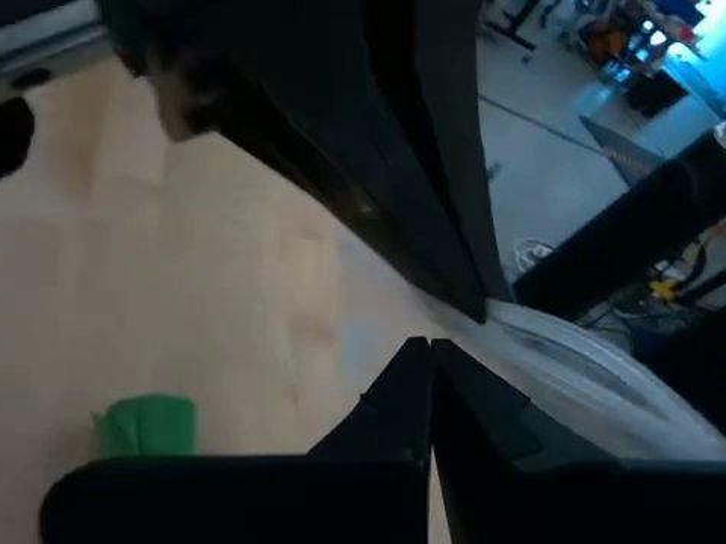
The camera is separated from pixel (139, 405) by 22.3 centimeters.
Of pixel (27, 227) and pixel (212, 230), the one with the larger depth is pixel (212, 230).
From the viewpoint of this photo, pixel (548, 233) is 259.2 centimeters away.
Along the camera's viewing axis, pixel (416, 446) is 6.0 centimeters out.
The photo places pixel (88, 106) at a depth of 36.6 centimeters.
